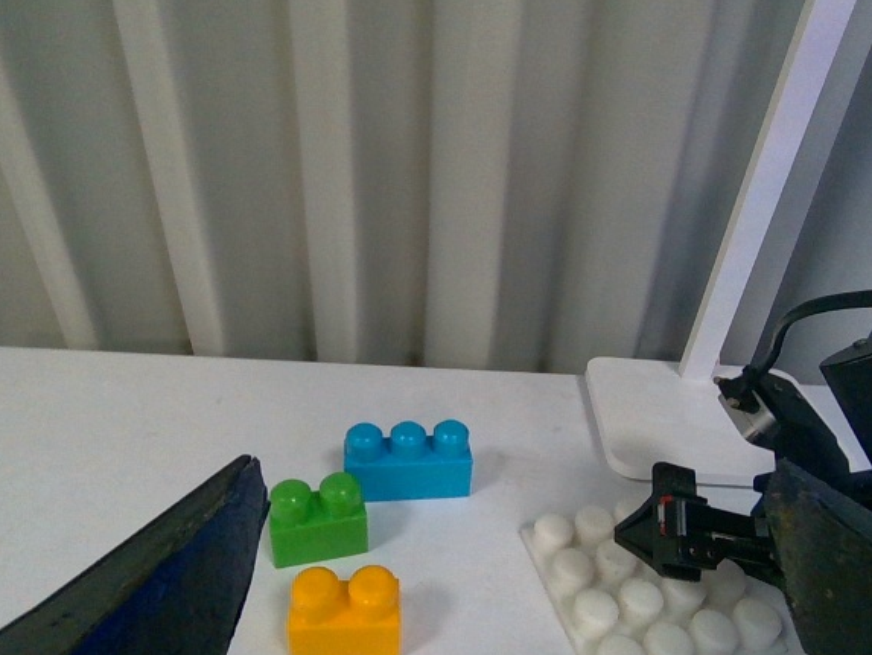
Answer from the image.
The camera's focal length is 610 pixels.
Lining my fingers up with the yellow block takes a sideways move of 7.1 cm left.
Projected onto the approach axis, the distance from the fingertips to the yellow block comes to 14.3 cm.
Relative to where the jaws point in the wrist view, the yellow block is 22.7 cm down.
